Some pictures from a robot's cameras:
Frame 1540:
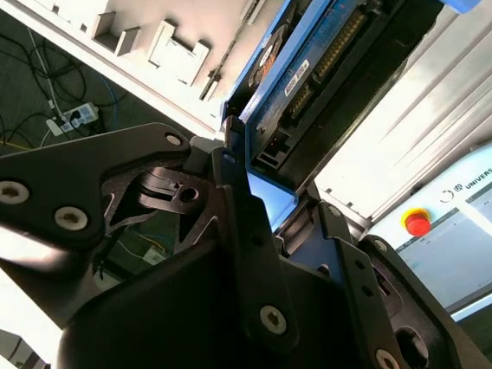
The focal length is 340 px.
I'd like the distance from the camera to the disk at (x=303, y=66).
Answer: Estimated at 13.3 cm.
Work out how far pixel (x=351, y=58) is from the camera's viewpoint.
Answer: Approximately 11.7 cm.
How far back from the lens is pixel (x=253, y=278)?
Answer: Pixel (x=253, y=278) sits about 7.4 cm away.
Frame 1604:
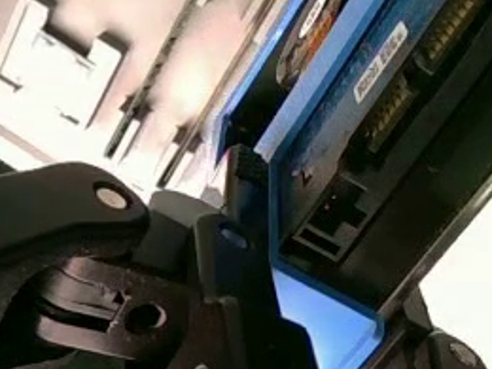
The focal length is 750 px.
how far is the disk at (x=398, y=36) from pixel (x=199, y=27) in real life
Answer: Approximately 30.9 cm.
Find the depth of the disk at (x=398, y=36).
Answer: 13.5 cm, roughly.
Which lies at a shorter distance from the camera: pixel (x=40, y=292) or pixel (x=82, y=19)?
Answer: Pixel (x=40, y=292), by the look of it.
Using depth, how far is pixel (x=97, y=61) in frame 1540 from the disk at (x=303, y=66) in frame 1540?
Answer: 39.0 cm
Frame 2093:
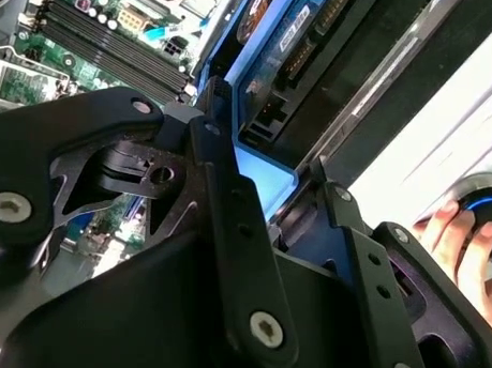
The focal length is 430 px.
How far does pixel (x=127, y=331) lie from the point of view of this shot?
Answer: Estimated at 6.2 cm.
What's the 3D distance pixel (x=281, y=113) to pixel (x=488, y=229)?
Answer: My estimate is 31.2 cm.
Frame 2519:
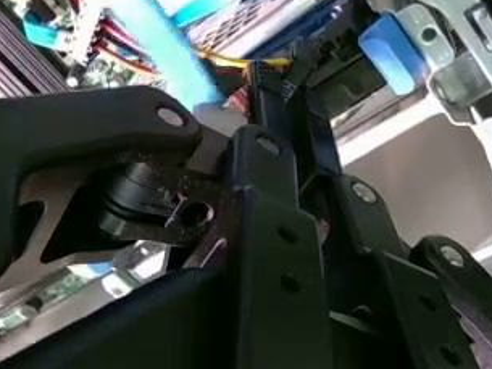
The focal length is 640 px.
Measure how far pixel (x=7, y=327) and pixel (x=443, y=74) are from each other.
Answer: About 38.2 cm.
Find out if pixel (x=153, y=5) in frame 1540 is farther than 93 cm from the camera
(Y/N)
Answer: N
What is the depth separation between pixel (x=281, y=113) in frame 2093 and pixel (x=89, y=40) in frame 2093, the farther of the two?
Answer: Roughly 20.9 cm.
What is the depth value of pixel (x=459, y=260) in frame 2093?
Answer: It's about 39.2 cm away.
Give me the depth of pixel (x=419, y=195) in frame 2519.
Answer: Approximately 24.6 cm.
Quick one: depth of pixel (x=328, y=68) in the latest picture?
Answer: Close to 16.1 cm.
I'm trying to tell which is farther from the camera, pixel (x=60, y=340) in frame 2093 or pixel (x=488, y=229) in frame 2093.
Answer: That's pixel (x=488, y=229) in frame 2093.
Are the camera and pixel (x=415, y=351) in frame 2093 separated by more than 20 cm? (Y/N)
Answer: N
